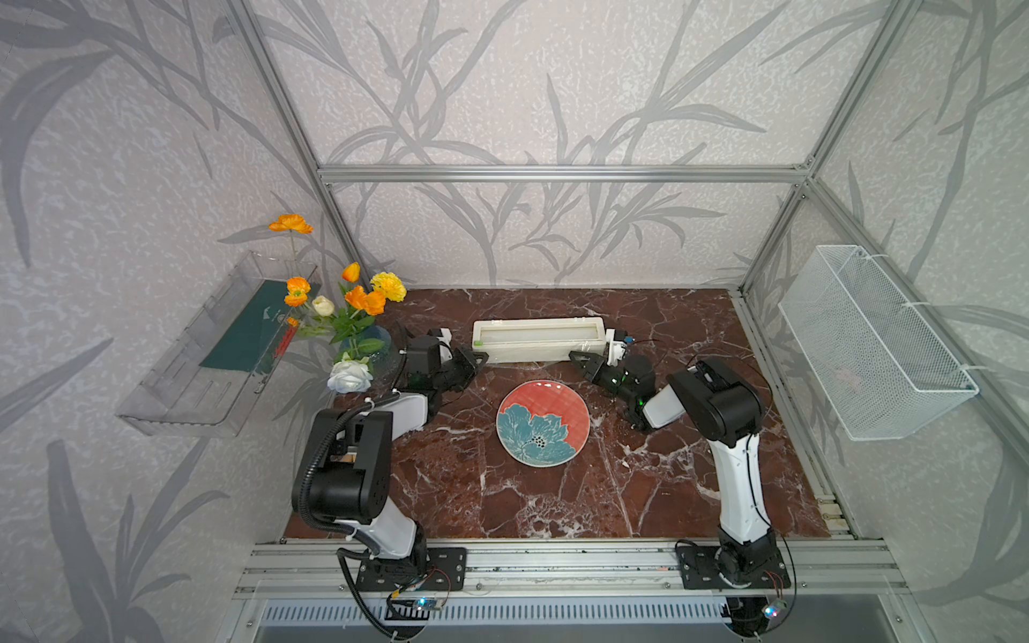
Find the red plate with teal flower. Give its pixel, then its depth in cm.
(541, 424), 93.4 cm
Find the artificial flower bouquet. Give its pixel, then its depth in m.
(351, 374), 0.709 m
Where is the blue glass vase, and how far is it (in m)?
(374, 344), 0.804 m
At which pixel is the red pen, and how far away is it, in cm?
(290, 333), 71.4 cm
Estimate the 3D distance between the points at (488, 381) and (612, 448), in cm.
35.0
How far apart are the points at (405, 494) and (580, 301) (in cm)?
69.7
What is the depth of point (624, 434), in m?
0.930
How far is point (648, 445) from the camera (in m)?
0.914
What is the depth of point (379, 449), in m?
0.479
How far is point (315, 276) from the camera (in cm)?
78.2
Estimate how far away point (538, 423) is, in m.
0.933
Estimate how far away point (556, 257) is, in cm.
119.1
